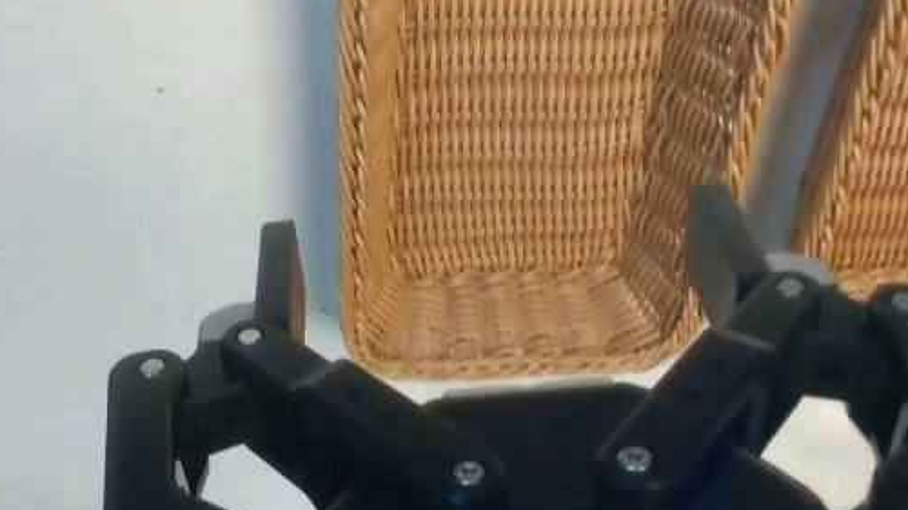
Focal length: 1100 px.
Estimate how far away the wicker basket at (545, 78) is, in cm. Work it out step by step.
Actual span: about 19.4 cm
Opposite edges: (342, 150), (750, 150)
Span in pixels = 750 - 342 = 408 px
Depth = focal length * actual span / span in pixels = 1100 * 19.4 / 408 = 52.3 cm
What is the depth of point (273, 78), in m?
0.553
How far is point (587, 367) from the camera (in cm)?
60.8
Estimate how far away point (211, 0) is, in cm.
52.3
